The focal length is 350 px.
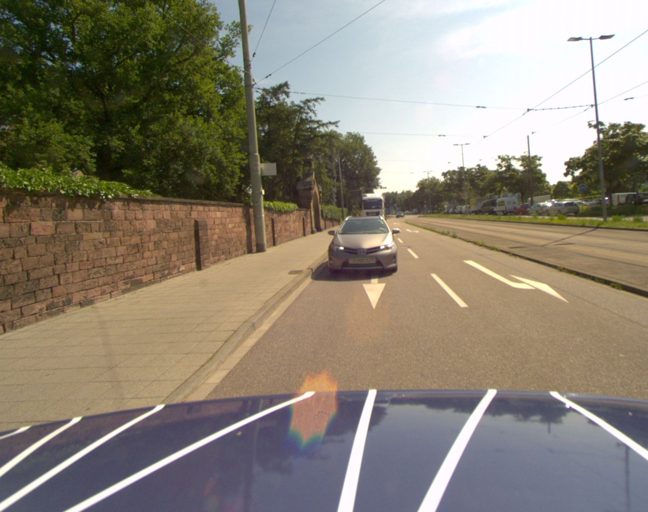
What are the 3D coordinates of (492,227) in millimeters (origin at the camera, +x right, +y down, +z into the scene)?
(12586, -2067, 24678)

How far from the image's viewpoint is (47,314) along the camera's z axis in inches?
244

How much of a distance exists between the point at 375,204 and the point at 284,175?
16.8 meters

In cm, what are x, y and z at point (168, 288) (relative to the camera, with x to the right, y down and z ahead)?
(-350, 70, 895)

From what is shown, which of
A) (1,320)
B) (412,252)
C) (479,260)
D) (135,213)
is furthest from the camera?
(412,252)

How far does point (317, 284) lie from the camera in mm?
8622

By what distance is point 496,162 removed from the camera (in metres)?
51.2

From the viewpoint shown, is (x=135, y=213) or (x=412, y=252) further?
(x=412, y=252)

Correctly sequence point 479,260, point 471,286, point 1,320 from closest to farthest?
point 1,320, point 471,286, point 479,260

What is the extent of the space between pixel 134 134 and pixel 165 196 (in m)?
4.32

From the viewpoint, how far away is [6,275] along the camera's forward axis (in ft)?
18.4

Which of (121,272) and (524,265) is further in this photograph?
(524,265)

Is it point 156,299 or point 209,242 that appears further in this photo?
point 209,242

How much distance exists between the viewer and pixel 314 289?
823 centimetres

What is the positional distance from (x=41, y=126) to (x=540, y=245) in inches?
776

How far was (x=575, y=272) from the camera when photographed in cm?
770

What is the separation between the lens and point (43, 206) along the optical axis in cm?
596

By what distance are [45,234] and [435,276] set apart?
763 cm

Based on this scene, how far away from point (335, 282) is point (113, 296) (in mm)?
4478

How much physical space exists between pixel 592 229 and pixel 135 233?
63.6 ft

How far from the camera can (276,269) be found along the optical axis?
35.5 feet

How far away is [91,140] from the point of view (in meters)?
17.2

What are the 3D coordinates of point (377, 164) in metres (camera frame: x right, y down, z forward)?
(10.41, -17.27, 64.39)
